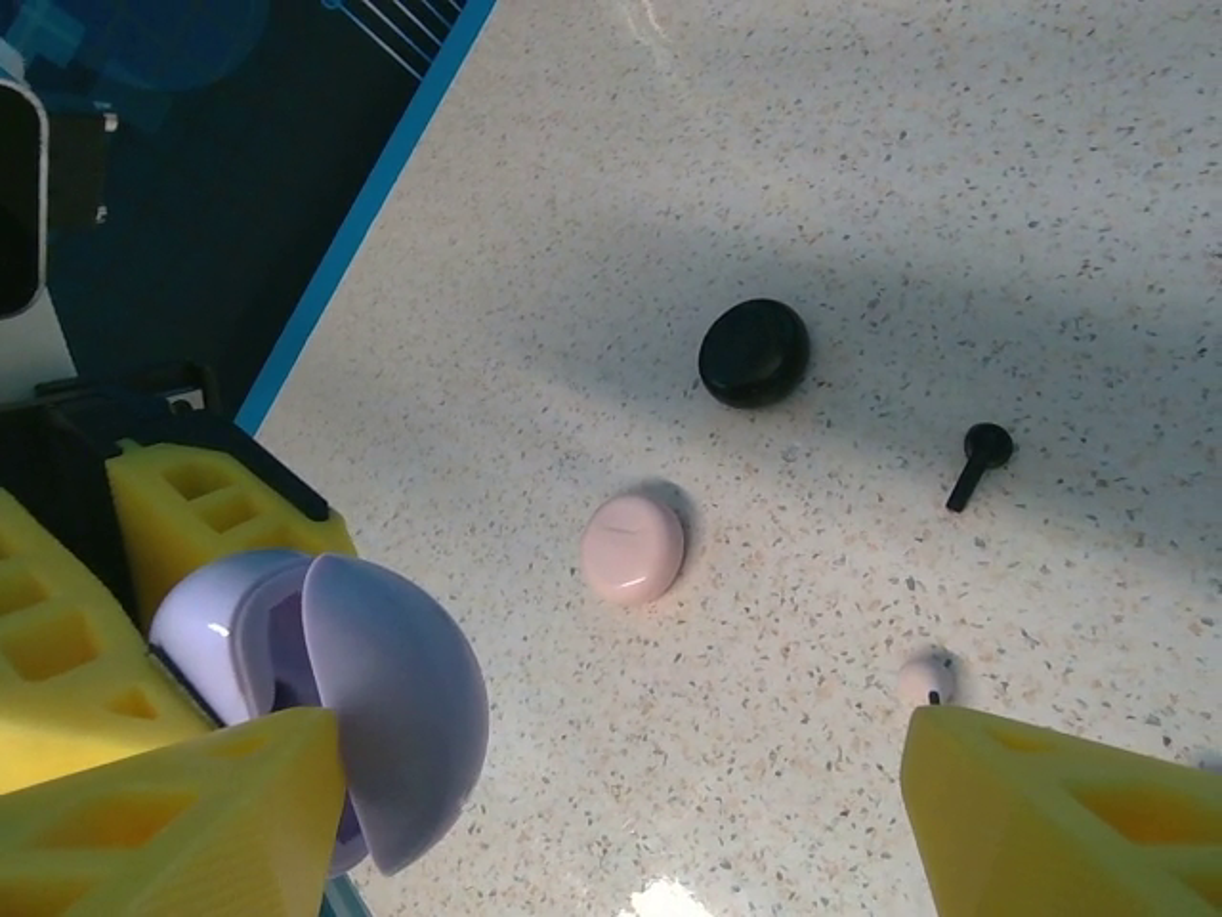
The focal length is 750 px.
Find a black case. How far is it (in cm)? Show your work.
Position in the image: (755, 352)
Endpoints: (698, 372), (809, 335)
Span in pixels = √((809 - 698)² + (372 - 335)²) = 117 px
Actual span ≈ 4.9 cm
Depth = focal length · actual span / span in pixels = 750 · 4.9 / 117 = 31.4 cm
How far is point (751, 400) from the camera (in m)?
0.313
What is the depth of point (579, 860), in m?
0.299
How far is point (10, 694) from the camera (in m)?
0.093
